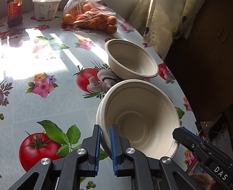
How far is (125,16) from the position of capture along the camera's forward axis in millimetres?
640

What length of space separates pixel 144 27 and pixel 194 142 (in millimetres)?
715

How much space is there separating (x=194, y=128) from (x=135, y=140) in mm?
222

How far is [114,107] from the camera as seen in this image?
0.165m

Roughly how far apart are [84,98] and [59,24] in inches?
12.47

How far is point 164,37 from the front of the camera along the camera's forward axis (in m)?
0.493

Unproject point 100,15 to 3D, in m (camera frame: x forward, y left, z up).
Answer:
(0.330, 0.046, 0.275)

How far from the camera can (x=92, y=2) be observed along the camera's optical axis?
0.323 m

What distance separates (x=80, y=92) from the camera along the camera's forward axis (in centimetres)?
20.2

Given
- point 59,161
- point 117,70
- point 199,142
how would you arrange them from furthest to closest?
point 117,70 → point 199,142 → point 59,161

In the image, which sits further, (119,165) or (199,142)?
(199,142)

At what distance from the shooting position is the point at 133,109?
19.2 centimetres

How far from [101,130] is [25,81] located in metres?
0.169

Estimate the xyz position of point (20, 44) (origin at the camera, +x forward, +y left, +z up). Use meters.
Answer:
(0.208, 0.249, 0.140)

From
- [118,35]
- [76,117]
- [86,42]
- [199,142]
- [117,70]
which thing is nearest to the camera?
[199,142]

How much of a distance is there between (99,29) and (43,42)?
0.209 m

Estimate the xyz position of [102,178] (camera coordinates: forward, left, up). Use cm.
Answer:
(13.4, 1.6, -11.7)

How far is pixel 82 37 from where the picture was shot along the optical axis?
309mm

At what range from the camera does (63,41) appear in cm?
26.9

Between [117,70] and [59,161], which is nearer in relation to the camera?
[59,161]

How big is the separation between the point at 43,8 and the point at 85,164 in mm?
474

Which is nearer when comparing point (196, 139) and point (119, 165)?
point (119, 165)

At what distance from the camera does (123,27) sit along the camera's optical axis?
1.447 feet
